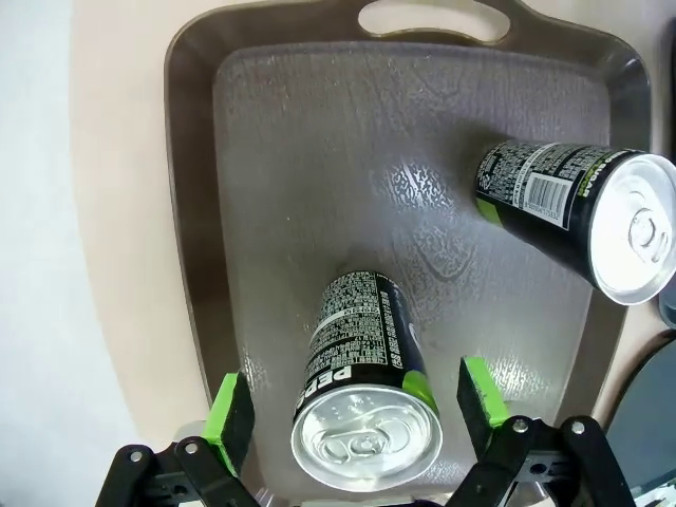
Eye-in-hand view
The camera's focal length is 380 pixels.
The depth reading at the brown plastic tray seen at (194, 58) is 17.3 cm.
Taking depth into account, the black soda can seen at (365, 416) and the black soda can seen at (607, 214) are 9.8 cm apart.
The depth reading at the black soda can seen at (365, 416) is 11.5 cm.
